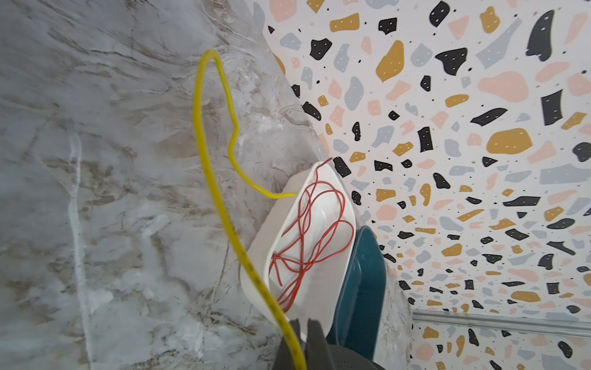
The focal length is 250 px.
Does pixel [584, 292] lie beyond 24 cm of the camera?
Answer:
Yes
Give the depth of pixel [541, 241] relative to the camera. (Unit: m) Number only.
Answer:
0.530
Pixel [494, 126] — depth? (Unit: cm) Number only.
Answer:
42.3
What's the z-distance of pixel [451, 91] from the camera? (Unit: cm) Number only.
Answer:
41.6
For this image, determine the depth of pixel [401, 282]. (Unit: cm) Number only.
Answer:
82.0
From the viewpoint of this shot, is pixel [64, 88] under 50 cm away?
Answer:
Yes
